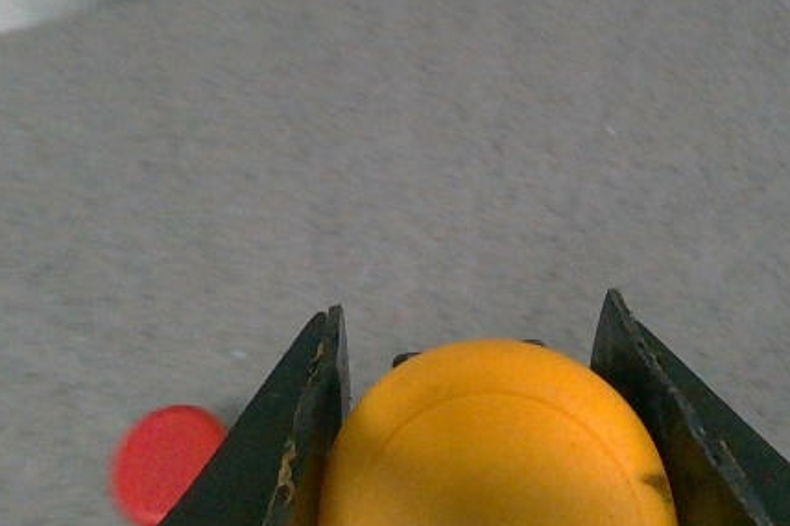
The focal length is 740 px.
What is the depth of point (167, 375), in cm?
32.8
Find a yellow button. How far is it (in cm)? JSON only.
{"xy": [493, 475], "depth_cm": 7.4}
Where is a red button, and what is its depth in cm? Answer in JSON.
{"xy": [174, 442], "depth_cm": 23.8}
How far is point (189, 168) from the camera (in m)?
0.402
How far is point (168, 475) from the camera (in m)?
0.232
